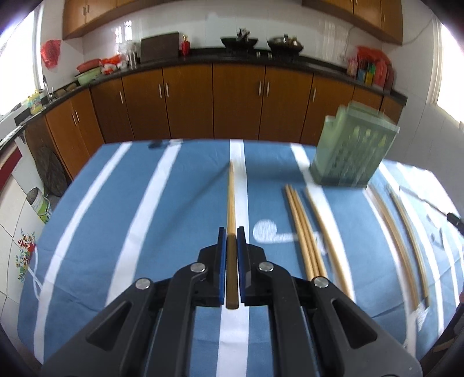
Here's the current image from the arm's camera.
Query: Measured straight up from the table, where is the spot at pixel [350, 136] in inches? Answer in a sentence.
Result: Its height is 4.2 inches.
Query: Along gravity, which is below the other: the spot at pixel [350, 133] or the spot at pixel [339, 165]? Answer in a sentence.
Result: The spot at pixel [339, 165] is lower.
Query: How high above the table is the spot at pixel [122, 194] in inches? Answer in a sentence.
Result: Its height is 0.0 inches.
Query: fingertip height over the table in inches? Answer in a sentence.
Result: The drop is 3.1 inches.
